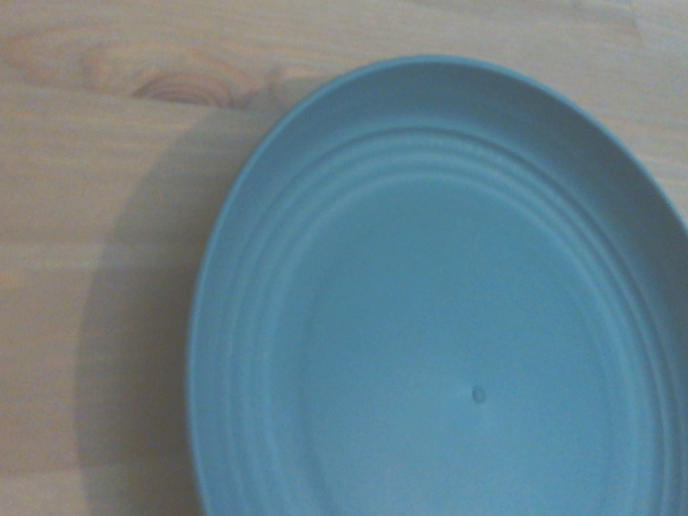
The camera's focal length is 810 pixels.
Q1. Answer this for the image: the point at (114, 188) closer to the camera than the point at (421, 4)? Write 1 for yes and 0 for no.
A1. 1

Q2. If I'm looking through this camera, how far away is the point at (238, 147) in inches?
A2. 9.6in

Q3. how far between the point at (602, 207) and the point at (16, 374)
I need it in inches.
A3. 7.9in

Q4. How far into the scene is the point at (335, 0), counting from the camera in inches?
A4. 11.0in

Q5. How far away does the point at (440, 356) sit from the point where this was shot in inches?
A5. 9.8in

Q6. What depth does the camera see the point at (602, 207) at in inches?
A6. 11.5in

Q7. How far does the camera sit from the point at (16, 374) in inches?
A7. 7.7in

